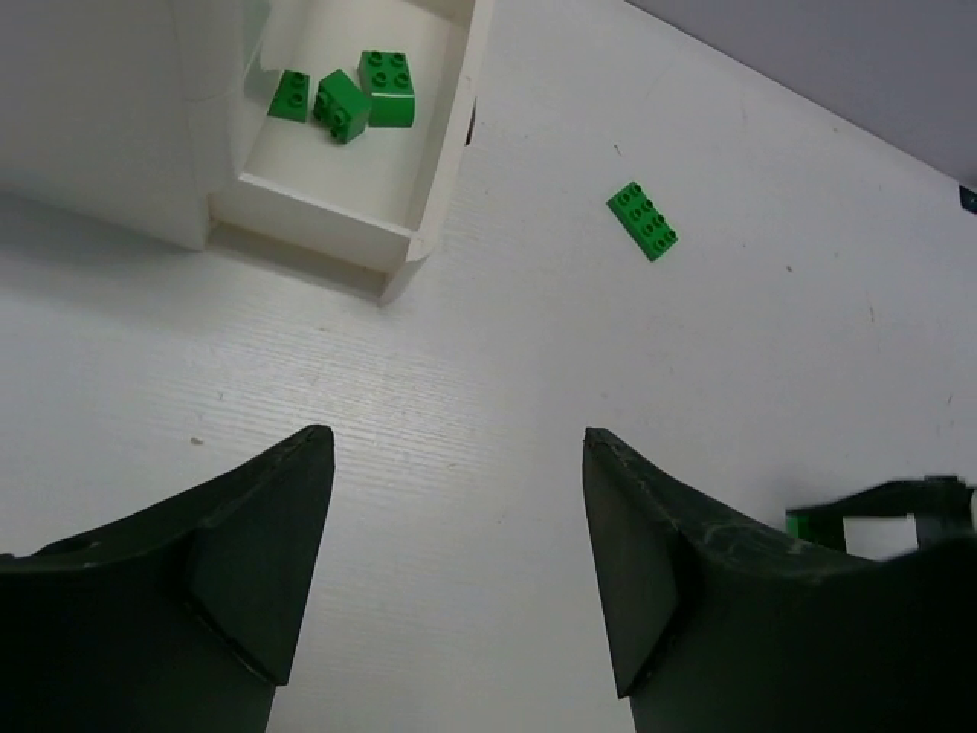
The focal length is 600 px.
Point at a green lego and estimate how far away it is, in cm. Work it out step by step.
Position in the image: (385, 75)
Endpoints: (386, 52), (386, 127)
Apparent span = 127 - 52 = 75 px
Physical span ≈ 5.1 cm
Distance = focal length * physical span / apparent span = 600 * 5.1 / 75 = 40.8 cm
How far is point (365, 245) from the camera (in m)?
0.365
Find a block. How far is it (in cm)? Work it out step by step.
Position in the image: (341, 107)
Endpoints: (318, 85), (363, 130)
Apparent span = sqrt((363 - 318)^2 + (130 - 85)^2) = 64 px
Physical span ≈ 4.0 cm
Distance = focal length * physical span / apparent span = 600 * 4.0 / 64 = 37.5 cm
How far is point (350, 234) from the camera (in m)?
0.355
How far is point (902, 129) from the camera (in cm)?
66.0
